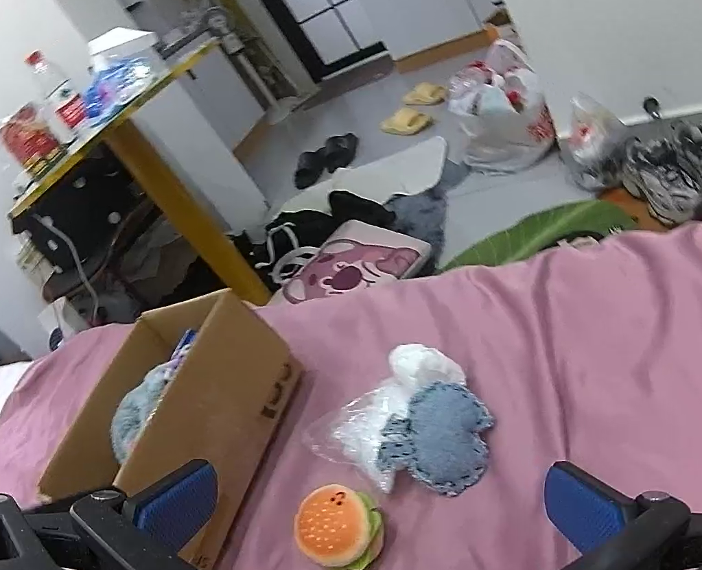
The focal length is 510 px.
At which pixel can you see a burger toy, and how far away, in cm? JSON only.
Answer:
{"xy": [339, 528], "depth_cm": 26.2}

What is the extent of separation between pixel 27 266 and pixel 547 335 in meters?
1.65

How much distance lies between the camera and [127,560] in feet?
0.21

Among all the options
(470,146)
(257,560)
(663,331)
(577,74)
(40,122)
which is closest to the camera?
(663,331)

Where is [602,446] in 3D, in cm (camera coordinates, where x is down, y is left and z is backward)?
(8.2, -13.2, -23.5)

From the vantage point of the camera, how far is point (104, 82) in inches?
29.50

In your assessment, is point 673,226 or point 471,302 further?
point 673,226

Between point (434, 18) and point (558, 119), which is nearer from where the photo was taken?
point (558, 119)

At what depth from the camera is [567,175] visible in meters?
1.17

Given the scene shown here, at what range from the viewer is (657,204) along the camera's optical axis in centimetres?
89.0

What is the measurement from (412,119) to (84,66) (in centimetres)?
115.2

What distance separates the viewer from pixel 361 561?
25.5 cm

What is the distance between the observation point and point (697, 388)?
0.22 m

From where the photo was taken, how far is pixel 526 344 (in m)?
0.31

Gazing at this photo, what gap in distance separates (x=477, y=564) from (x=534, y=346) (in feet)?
0.45

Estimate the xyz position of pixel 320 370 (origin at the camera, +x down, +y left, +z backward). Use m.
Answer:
(0.069, 0.025, -0.411)

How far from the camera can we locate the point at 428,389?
0.953 ft

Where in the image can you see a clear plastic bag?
(365, 431)

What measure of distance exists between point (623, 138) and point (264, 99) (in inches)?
92.75
